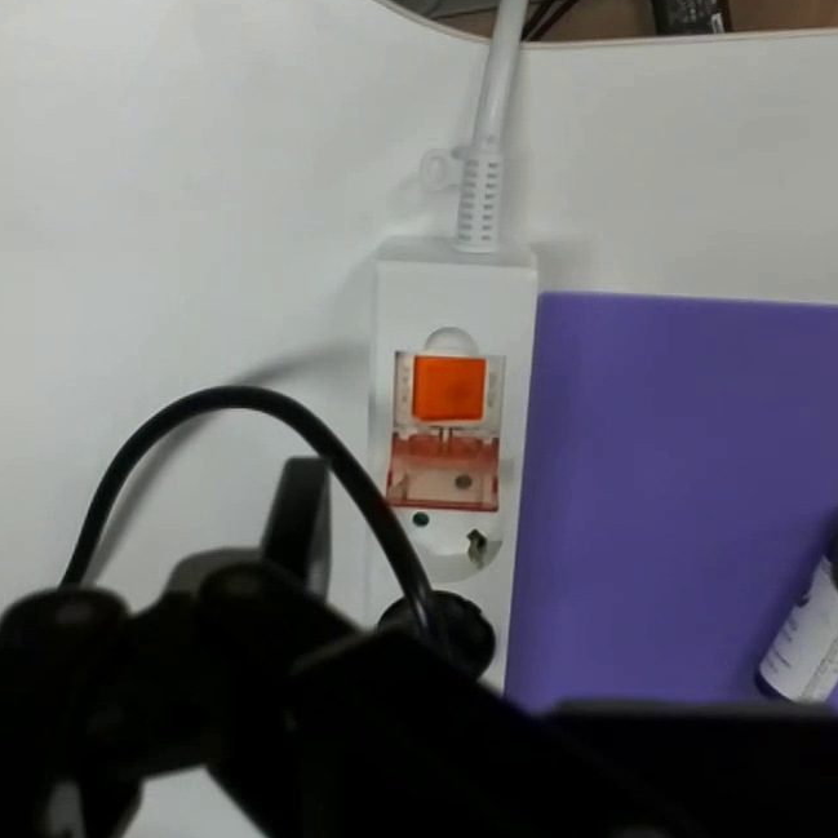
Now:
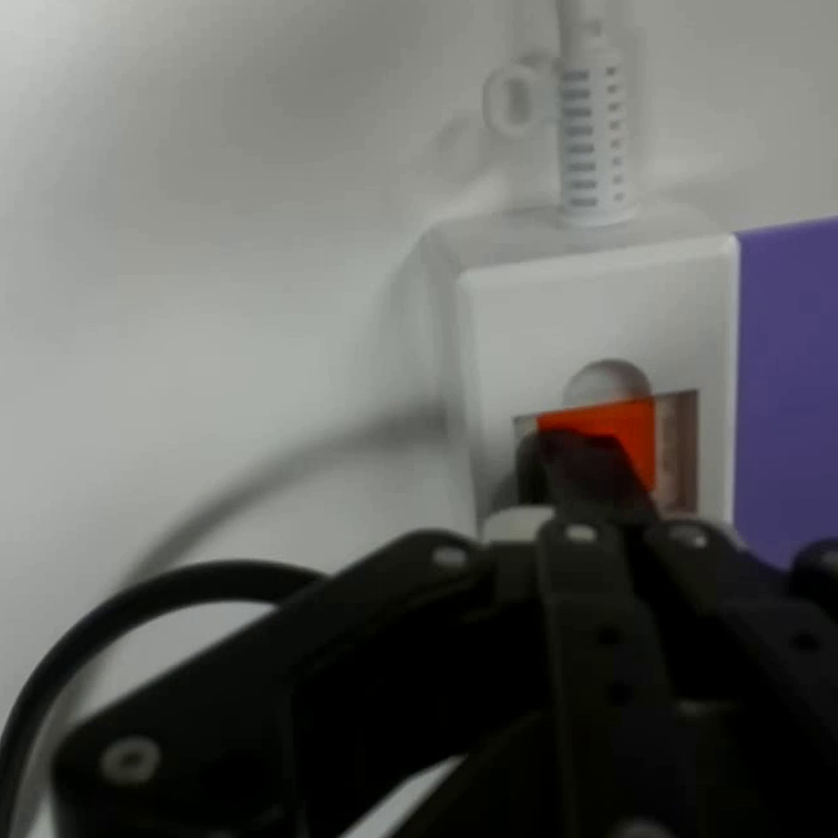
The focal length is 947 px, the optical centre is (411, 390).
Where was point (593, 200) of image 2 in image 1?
[468, 237]
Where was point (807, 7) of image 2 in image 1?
[632, 150]
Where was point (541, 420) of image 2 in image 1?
[416, 359]
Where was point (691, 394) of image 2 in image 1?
[501, 359]
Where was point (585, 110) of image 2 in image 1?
[472, 184]
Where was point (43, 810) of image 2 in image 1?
on the gripper
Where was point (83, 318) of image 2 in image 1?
[170, 251]
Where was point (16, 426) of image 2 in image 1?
[117, 309]
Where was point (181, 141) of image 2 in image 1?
[247, 159]
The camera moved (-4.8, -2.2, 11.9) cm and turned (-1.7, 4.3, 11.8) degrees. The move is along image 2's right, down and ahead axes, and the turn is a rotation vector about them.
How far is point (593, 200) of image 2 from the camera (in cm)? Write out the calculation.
Match in image 1: (468, 237)
Lens distortion: small
With the camera's turn undone = (468, 237) rotated by (1.7, -4.3, -11.8) degrees = (362, 207)
Disparity in x = 362 - 593 = -231 px
Pixels from centre = 362 - 411 = -49 px
Depth = (focal length × move right - pixels from centre × move ahead) / disparity = (947 × (-4.8) - (-49) × 11.9) / (-231) = (-4545.6 - (-583.1)) / (-231) = -3962.5 / (-231) = 17.2 cm
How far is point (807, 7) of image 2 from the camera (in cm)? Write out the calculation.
Match in image 1: (632, 150)
Lens distortion: small
With the camera's turn undone = (632, 150) rotated by (1.7, -4.3, -11.8) degrees = (504, 90)
Disparity in x = 504 - 807 = -303 px
Pixels from centre = 504 - 411 = 93 px
Depth = (focal length × move right - pixels from centre × move ahead) / disparity = (947 × (-4.8) - 93 × 11.9) / (-303) = (-4545.6 - 1106.7) / (-303) = -5652.3 / (-303) = 18.7 cm
